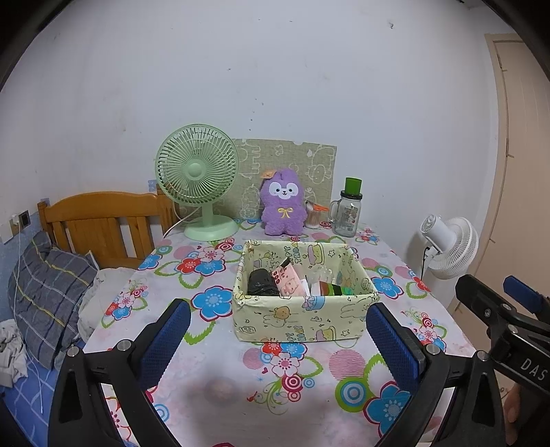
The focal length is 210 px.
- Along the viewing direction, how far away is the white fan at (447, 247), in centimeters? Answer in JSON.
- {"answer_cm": 66.1}
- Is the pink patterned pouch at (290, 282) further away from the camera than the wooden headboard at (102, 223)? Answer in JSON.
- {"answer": false}
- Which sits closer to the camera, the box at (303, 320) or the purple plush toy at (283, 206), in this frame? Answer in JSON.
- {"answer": "box"}
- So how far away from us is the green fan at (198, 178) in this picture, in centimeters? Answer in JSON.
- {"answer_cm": 47.0}
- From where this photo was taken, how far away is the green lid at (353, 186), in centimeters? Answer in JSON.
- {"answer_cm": 60.4}
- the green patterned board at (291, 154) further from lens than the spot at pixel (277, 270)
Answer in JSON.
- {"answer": true}
